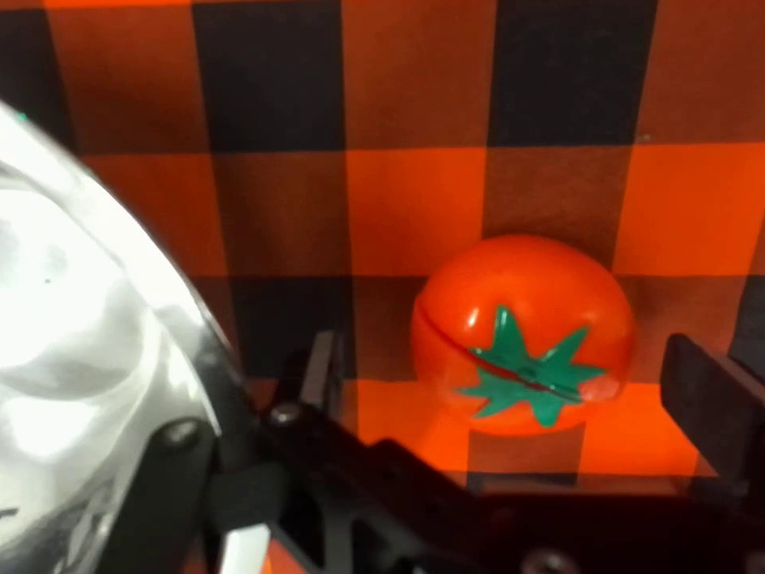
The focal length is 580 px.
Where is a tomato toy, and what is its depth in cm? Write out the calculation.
Position in the image: (521, 324)
Edges: (411, 334), (633, 334)
Size in pixels = 633 - 411 = 222 px
Physical size ~ 6.1 cm
Depth = focal length * physical size / size in pixels = 580 * 6.1 / 222 = 15.9 cm
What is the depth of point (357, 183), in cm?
17.7
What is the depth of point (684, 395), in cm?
15.1
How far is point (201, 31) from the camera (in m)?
0.163
